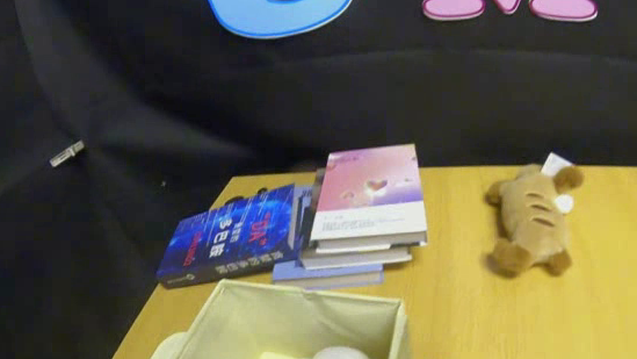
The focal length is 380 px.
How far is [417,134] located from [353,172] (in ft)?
0.750

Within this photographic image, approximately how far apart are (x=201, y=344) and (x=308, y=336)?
0.399 feet

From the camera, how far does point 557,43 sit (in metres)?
0.596

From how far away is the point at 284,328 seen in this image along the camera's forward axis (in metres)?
0.394

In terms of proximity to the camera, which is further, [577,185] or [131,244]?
[131,244]

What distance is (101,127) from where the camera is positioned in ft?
2.987

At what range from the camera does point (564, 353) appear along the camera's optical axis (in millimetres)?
341

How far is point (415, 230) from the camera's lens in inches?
18.88

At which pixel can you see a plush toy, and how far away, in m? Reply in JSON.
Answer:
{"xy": [530, 219], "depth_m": 0.484}

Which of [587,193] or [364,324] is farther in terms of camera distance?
[587,193]

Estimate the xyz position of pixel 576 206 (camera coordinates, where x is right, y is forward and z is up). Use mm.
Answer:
(458, 569, -40)

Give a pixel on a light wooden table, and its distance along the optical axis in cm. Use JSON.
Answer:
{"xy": [634, 340], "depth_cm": 31.2}

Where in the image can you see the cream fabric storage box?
(389, 340)

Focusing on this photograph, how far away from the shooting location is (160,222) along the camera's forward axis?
1064 millimetres

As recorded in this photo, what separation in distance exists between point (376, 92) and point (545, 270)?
499 millimetres

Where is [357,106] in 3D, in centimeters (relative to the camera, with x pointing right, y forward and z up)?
(8.0, 78.4, 17.7)

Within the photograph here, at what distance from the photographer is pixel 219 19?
0.708 metres

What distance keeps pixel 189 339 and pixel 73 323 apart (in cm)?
75.7

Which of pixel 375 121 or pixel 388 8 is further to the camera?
pixel 375 121

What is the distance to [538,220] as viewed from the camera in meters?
0.478
